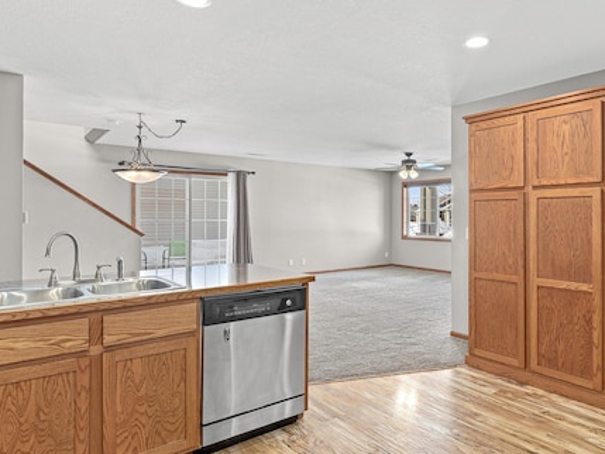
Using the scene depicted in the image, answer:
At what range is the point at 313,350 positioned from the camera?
4381 millimetres

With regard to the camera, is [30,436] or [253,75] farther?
[253,75]

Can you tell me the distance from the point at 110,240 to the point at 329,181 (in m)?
5.70

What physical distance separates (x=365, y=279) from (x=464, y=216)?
479cm

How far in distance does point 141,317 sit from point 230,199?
6.92m

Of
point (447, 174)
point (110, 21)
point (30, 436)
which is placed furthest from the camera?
point (447, 174)

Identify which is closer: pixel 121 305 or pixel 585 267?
pixel 121 305

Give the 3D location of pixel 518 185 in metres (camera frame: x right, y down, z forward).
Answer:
(1.64, -0.32, 3.45)

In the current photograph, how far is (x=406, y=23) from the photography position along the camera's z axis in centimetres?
277

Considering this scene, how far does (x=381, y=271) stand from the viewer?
1056 centimetres

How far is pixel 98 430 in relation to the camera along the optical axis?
2075mm

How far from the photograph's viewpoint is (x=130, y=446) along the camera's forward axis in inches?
84.8

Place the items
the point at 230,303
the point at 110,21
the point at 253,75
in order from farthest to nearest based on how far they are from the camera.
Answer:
the point at 253,75 > the point at 110,21 > the point at 230,303

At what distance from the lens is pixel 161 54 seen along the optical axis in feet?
11.5

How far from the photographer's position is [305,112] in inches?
204

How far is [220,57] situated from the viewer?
3.54 m

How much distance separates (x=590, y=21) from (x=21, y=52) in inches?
145

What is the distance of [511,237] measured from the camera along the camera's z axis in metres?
3.50

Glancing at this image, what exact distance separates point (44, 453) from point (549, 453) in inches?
93.7

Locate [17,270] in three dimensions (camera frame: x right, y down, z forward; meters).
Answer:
(-2.29, 0.36, 4.06)

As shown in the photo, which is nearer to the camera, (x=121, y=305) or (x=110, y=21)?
(x=121, y=305)

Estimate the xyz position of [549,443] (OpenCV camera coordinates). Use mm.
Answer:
(1367, 1198, 2416)

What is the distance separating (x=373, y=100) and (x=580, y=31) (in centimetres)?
210
